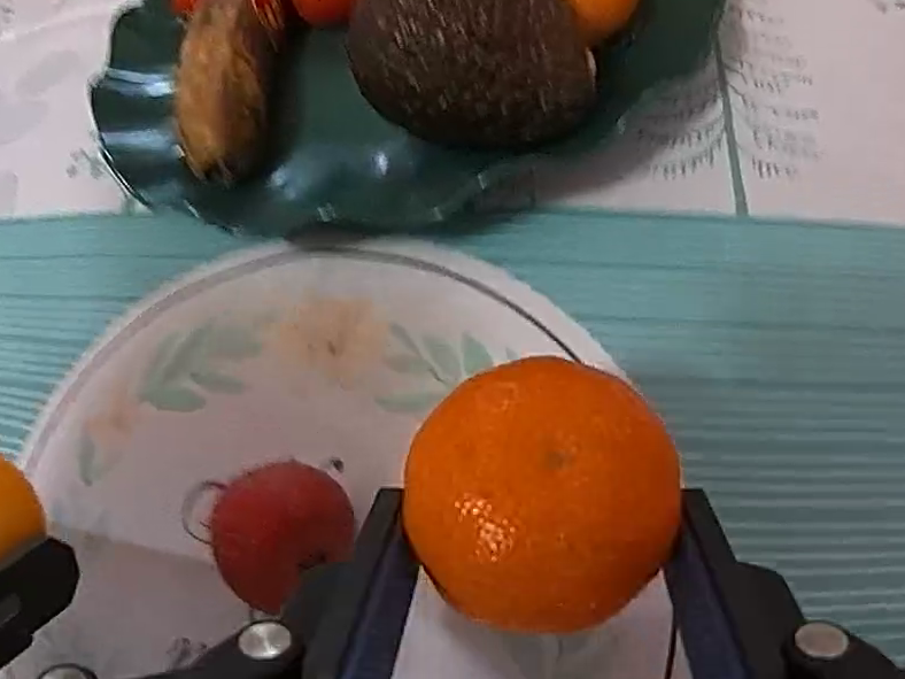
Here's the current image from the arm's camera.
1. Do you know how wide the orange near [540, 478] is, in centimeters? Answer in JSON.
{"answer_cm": 4.3}
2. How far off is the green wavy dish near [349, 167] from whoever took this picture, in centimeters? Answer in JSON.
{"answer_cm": 20.8}
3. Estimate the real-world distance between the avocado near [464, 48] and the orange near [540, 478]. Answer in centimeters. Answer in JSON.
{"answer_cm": 11.6}
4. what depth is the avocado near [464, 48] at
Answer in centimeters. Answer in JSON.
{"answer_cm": 16.7}
